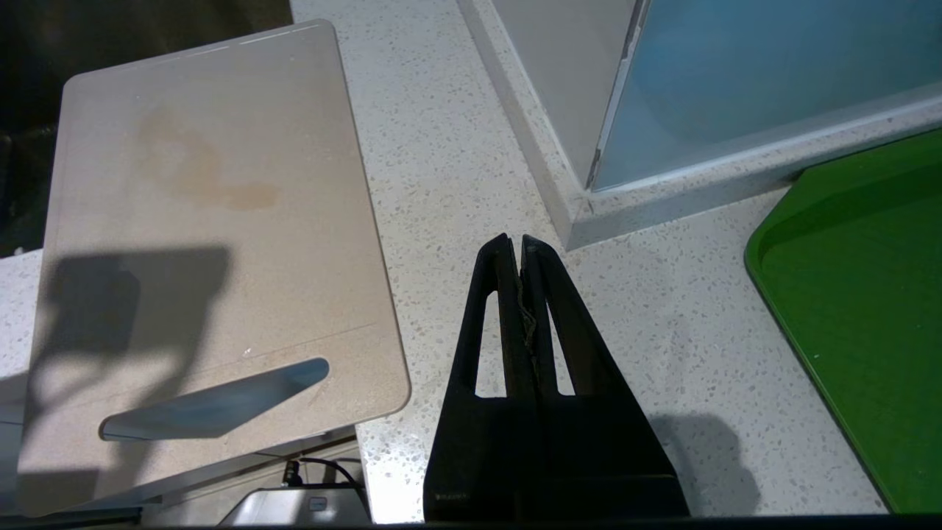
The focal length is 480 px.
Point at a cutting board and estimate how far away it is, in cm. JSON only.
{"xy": [213, 220], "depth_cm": 39.7}
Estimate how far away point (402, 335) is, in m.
0.35
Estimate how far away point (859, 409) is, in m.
0.31
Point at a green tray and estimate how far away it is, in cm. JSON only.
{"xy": [862, 294], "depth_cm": 34.2}
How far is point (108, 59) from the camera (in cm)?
68.5
